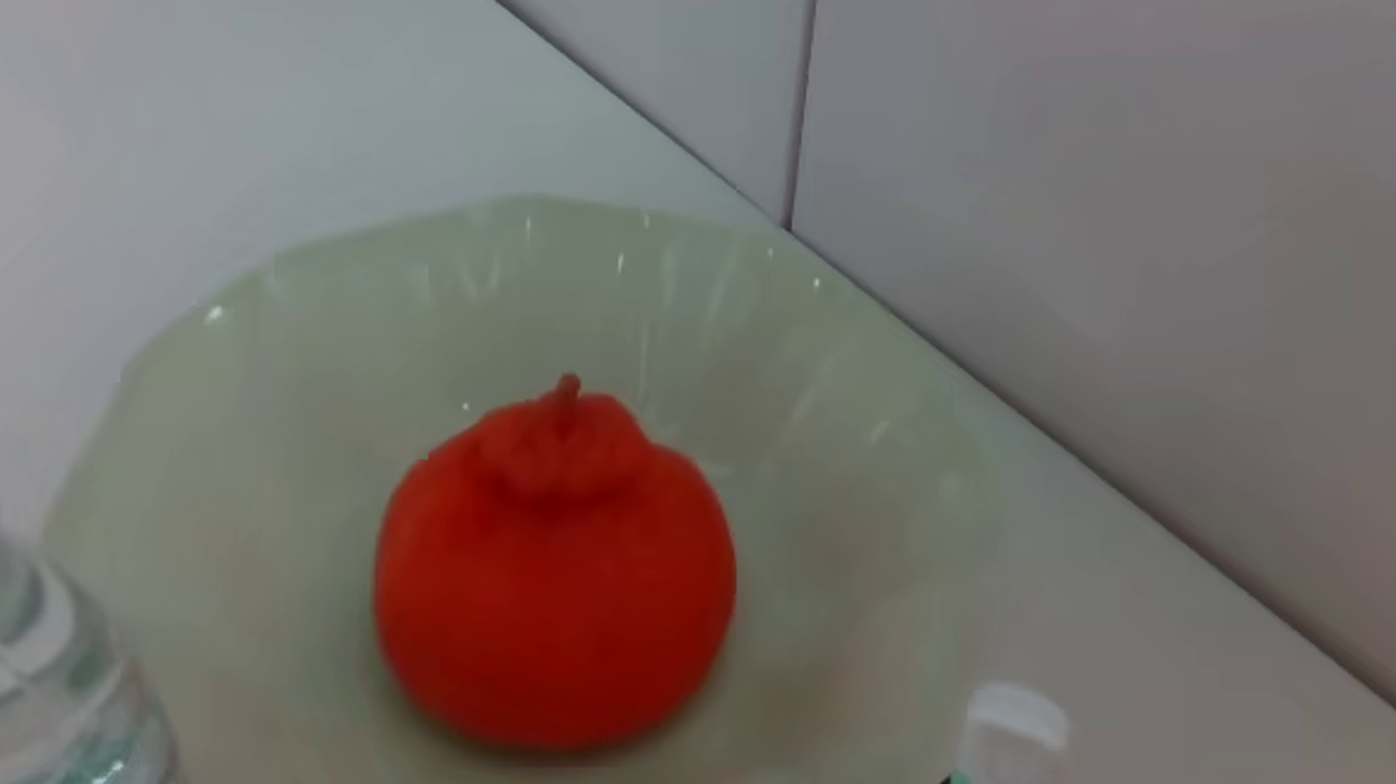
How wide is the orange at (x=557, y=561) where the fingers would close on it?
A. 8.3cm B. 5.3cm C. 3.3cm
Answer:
A
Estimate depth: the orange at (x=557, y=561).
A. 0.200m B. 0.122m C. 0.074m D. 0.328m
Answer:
D
